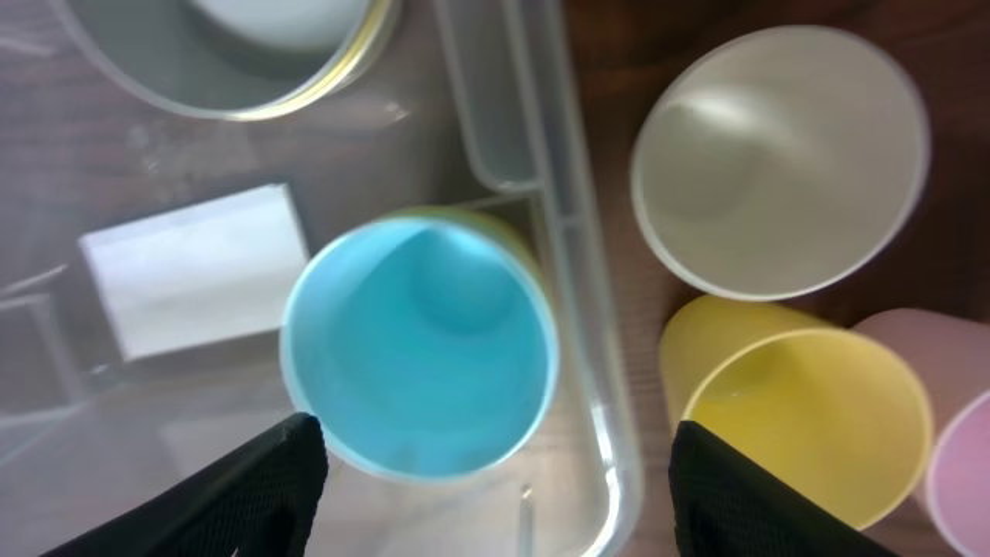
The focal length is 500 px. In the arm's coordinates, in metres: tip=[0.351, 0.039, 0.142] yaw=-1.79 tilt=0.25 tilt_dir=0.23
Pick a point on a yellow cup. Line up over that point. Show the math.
Yellow cup: pixel (806, 395)
Going straight down, the gripper lands at: (527, 284)
Gap right in the picture ≈ 0.121 m
Gap up in the picture ≈ -0.039 m
Picture right, in the arm's axes = (cos(yaw), sin(yaw)) = (cos(-1.79), sin(-1.79)) = (-0.217, -0.976)
Picture up, in the arm's axes = (-sin(yaw), cos(yaw)) = (0.976, -0.217)
Move = gap right × picture right + gap up × picture up = 0.121 × (-0.217, -0.976) + (-0.039) × (0.976, -0.217) = (-0.064, -0.110) m
Goal = tip + move = (0.351, 0.039) + (-0.064, -0.110) = (0.287, -0.071) m
Length of the move = √((-0.064)² + (-0.110)²) = 0.127 m
Lined up before moving (within 0.02 m)? 0.127 ≥ 0.02, so no
